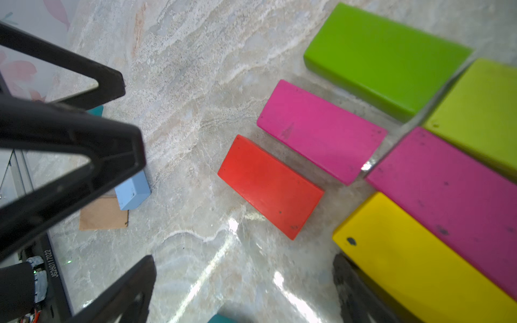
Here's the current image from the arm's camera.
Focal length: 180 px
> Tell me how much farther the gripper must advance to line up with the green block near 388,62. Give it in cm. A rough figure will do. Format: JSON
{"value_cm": 3}
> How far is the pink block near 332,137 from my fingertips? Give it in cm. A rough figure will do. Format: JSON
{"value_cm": 8}
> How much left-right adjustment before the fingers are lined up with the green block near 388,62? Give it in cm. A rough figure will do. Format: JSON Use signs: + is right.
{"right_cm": 6}
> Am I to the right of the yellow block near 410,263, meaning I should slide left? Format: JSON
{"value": false}
